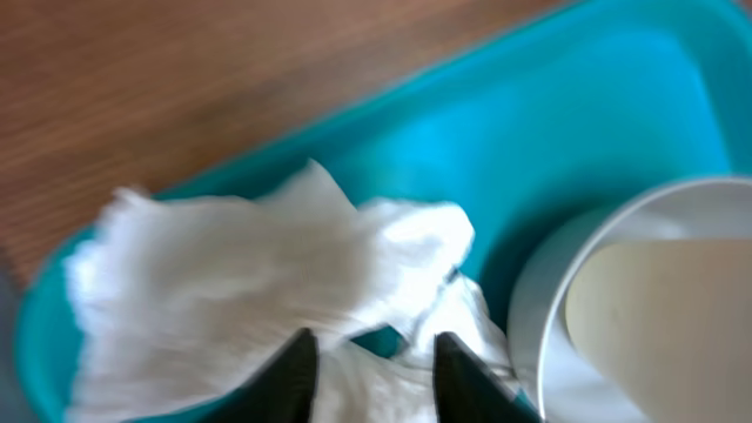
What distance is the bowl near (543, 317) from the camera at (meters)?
I'd estimate 0.124 m.
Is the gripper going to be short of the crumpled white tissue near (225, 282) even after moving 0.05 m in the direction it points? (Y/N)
N
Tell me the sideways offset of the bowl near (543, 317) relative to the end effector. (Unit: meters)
Maybe 0.055 m to the right.
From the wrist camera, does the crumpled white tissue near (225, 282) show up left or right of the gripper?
Left.
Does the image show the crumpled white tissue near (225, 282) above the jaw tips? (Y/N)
Y.
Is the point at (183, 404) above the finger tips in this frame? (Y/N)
N.
